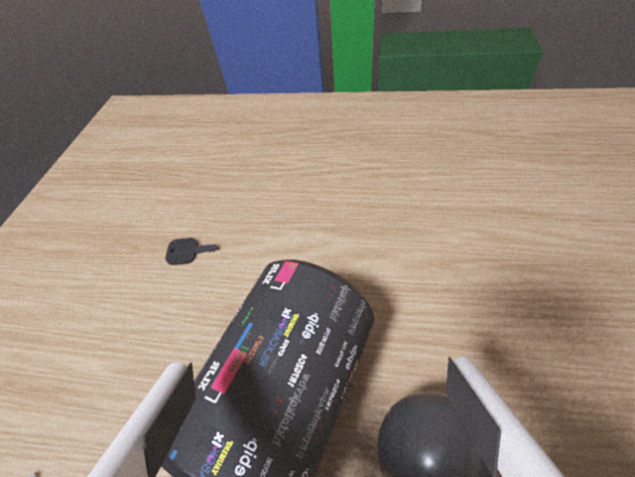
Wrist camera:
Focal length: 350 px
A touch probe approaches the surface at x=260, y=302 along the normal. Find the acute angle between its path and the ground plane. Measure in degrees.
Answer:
64
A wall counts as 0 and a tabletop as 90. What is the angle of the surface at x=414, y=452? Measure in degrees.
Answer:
61
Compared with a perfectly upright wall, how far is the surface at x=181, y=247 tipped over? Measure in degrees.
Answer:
90
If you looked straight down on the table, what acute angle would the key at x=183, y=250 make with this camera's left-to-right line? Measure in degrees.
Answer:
2
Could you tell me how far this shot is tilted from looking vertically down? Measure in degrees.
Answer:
37
